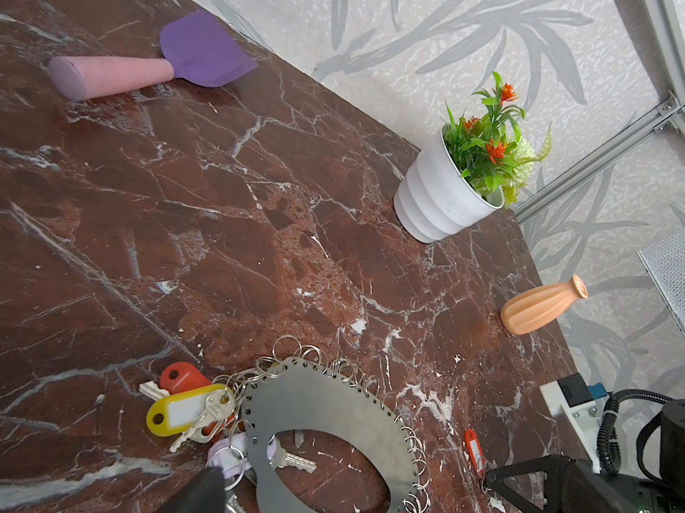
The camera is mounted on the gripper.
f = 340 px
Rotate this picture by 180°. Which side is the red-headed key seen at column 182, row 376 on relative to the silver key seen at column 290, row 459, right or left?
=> Right.
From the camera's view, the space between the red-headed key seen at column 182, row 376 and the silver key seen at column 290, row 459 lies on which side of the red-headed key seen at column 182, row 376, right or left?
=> Right.
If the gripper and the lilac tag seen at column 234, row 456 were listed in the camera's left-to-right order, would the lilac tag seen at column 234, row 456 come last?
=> No.
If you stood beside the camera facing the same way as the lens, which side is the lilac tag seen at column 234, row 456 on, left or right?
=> Left.
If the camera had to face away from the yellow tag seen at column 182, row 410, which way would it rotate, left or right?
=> Right.
